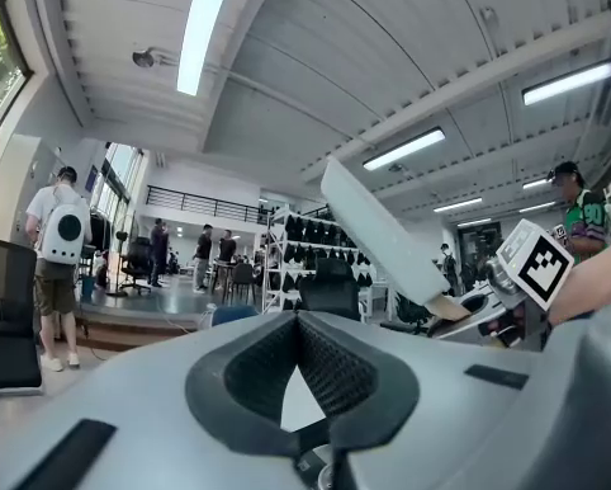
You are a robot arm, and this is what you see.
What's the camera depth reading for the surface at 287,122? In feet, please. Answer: About 7 feet.
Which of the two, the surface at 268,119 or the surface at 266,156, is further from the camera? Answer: I'd go with the surface at 266,156.
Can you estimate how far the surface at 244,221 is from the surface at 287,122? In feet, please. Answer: Straight line: 12 feet.
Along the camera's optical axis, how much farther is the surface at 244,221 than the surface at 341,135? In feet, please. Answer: The surface at 244,221 sits 10 feet further back.
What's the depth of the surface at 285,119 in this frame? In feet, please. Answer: About 7 feet.
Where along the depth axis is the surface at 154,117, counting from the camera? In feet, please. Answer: The surface at 154,117 sits about 6 feet away.
